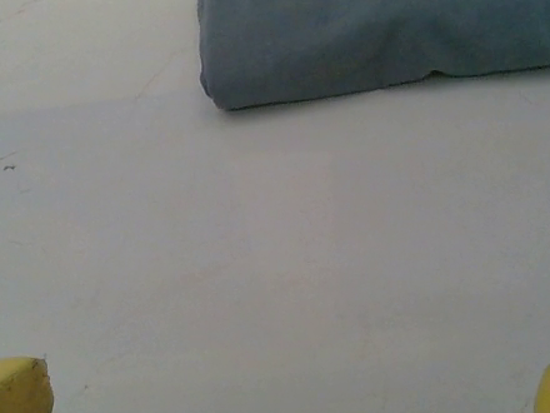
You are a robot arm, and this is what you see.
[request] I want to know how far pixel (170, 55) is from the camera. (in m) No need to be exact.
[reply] 0.31 metres
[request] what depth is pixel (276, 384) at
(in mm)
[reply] 167 millimetres
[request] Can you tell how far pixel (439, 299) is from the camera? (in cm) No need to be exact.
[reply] 18 centimetres
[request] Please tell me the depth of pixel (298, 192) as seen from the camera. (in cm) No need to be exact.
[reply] 22 centimetres
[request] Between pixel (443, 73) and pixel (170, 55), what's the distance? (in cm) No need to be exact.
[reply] 17 centimetres
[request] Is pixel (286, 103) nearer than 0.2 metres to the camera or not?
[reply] no
